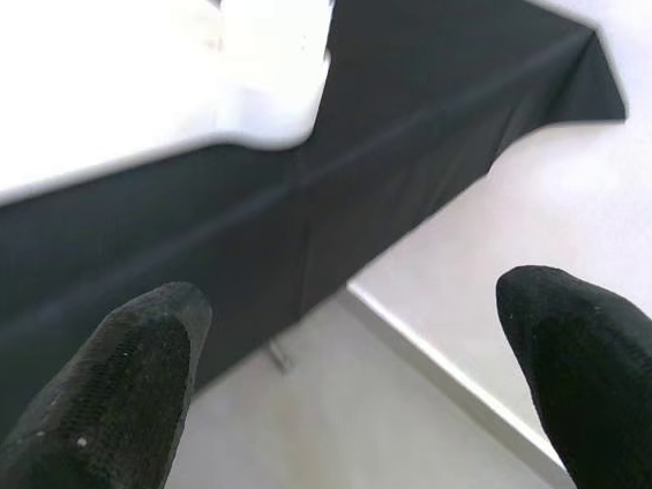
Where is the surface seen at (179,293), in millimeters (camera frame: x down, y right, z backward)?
(9, -28, -90)

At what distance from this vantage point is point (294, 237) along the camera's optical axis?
11.37 inches

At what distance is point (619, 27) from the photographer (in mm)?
522

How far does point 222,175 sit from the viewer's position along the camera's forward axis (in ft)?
0.809

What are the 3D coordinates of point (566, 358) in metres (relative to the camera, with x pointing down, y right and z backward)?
(0.018, 0.039, -0.077)

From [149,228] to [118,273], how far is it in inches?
1.00

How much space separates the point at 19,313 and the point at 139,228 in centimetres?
5.8

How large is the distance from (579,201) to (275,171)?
535mm

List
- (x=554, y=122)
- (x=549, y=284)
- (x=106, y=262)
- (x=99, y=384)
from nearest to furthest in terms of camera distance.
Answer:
(x=99, y=384) < (x=549, y=284) < (x=106, y=262) < (x=554, y=122)

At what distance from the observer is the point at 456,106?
1.235ft

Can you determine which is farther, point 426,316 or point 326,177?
point 426,316

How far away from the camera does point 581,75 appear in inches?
21.75

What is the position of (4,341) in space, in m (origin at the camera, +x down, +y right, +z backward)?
(0.038, -0.125, -0.180)

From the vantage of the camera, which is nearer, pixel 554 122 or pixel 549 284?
pixel 549 284

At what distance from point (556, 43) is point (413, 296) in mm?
538

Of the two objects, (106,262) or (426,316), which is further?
(426,316)

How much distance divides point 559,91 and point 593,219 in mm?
196

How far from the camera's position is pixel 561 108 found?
0.580 metres

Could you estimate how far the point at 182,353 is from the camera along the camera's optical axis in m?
0.083

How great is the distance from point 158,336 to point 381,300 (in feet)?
3.041

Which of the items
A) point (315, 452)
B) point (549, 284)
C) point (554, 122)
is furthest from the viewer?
point (315, 452)

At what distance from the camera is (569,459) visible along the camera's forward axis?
0.252 ft

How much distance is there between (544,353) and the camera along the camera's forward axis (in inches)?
3.24
